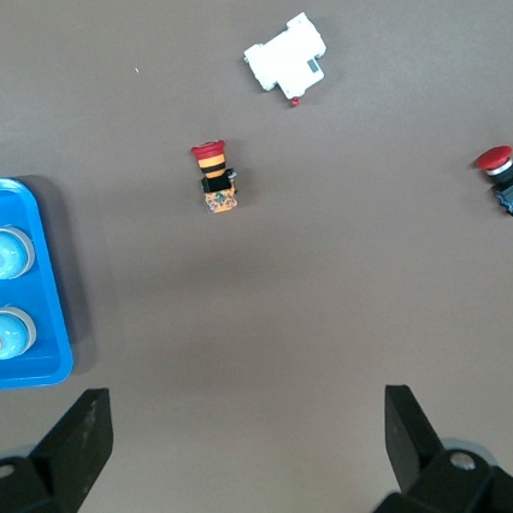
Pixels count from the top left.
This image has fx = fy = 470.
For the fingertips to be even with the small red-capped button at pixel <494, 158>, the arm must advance 348 mm.
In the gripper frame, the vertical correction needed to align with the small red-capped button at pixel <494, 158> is 93 mm up.
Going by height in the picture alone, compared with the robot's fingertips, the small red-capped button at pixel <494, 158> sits higher.
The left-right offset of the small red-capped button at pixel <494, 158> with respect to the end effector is 247 mm right.
